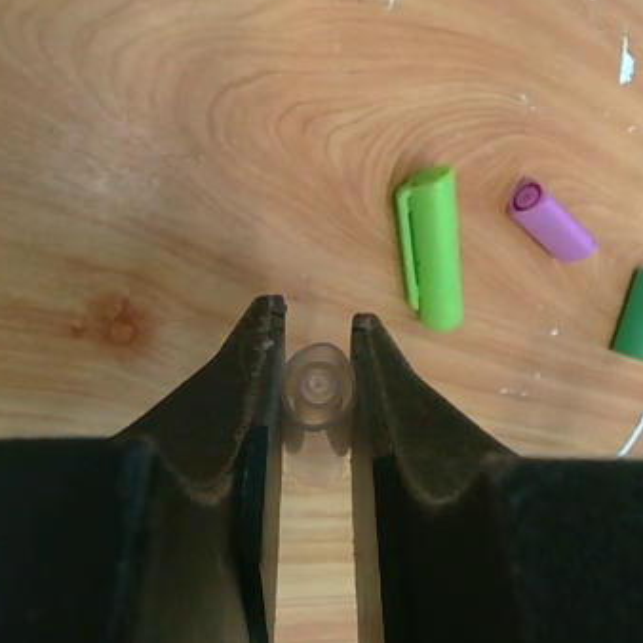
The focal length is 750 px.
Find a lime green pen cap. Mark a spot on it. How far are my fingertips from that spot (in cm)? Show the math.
Where the fingertips would meet: pixel (320, 327), depth ≈ 14.9 cm
Lime green pen cap: pixel (428, 217), depth ≈ 18.2 cm
Forward = object depth − fingertip depth = 18.2 − 14.9 = 3.3 cm
Right of the fingertips ≈ 2.6 cm
Down from the fingertips ≈ -2.3 cm
Distance = √(forward² + right² + down²) = √(3.3² + 2.6² + (-2.3)²) = 4.8 cm
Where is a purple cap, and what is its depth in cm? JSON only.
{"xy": [546, 219], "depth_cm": 20.8}
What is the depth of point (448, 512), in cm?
4.3
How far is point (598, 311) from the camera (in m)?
0.25
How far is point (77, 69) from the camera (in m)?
0.14
